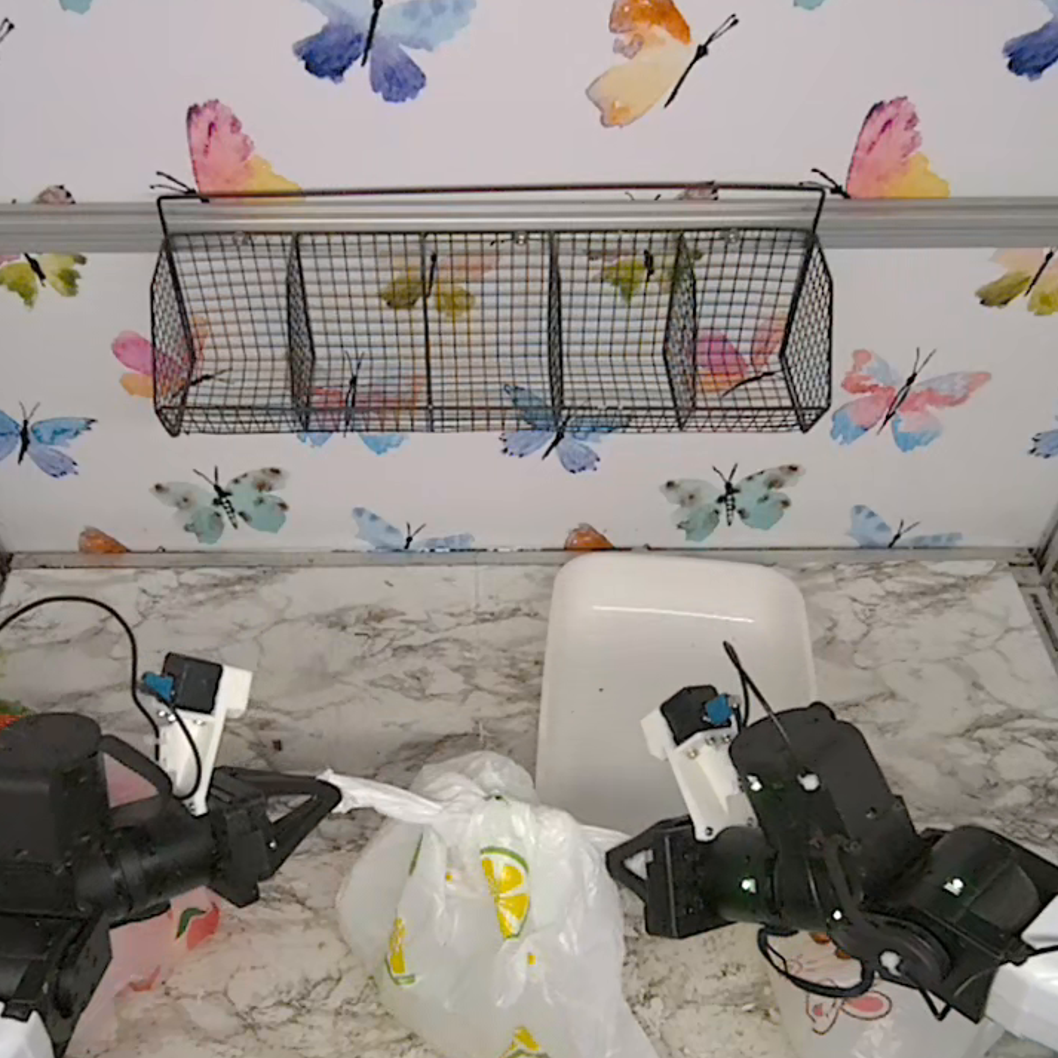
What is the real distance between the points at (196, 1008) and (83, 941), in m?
0.368
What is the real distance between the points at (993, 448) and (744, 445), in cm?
25.9
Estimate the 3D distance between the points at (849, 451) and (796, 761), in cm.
69.5
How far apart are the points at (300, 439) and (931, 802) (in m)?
0.714
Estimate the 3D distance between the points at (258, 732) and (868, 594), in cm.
66.3
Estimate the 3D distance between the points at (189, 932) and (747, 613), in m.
0.625
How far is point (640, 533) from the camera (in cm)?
126.1
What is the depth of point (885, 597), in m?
1.205
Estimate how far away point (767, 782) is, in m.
0.584
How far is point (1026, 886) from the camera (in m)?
0.536
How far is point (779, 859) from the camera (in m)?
0.628
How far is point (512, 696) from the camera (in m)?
1.113
